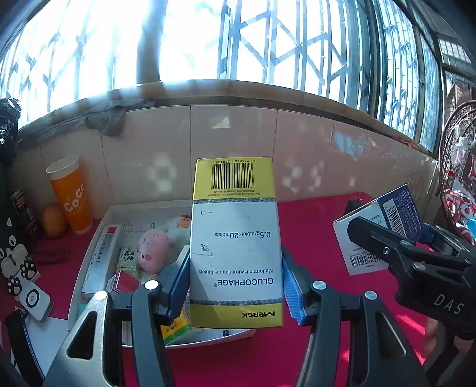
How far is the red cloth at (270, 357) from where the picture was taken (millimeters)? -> Close to 169 millimeters.
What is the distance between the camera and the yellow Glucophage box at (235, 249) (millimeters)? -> 107 millimeters.
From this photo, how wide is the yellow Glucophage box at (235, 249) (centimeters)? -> I'd estimate 5.5 centimeters.
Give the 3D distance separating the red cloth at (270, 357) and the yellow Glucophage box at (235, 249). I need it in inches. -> It comes to 7.4 inches.
